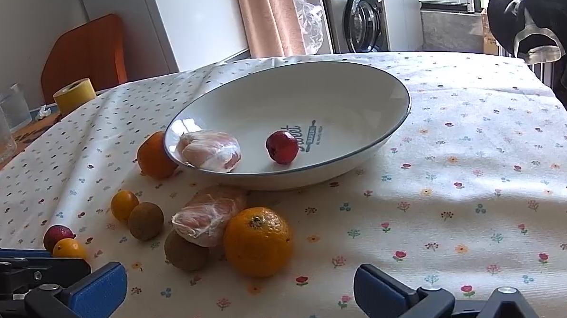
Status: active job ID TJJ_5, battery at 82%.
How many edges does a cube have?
12 edges
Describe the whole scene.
A large white oval bowl with a dark rim sits on a table covered with a flower-patterned cloth, with various fruits in and around it. Parts of a black and blue gripper show at the bottom edge. Behind the table are an orange chair, a pinkish curtain and a front-loading washing machine.
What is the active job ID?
TJJ_5
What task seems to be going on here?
The gripper seems to be moving pieces of fruit between the table and the bowl.
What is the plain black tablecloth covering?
The tablecloth isn't plain black; it's white with a small floral print, and it covers the table.
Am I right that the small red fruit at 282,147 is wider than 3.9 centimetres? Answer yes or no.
No.
